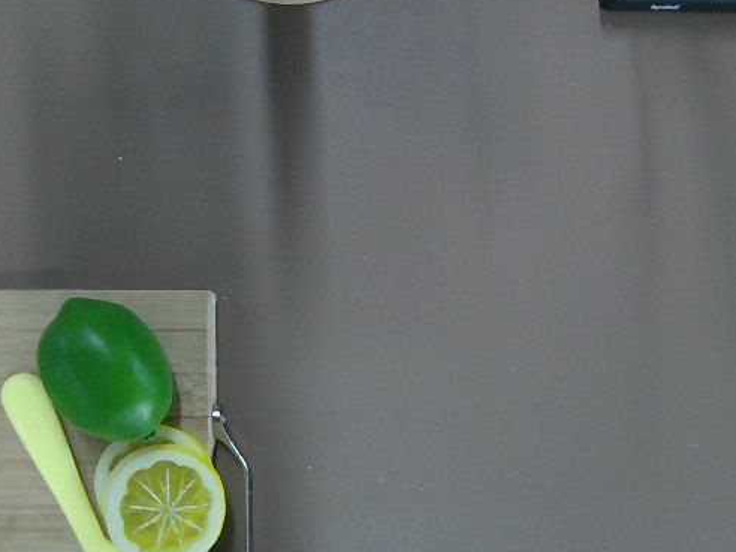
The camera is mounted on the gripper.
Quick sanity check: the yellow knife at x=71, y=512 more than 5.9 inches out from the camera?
Yes
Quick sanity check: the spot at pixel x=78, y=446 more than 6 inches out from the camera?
Yes
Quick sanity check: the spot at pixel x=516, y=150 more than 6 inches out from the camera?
Yes
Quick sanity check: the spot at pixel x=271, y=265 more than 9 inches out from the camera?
Yes
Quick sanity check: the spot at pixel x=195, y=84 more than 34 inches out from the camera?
No
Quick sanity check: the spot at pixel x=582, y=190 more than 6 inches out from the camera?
Yes
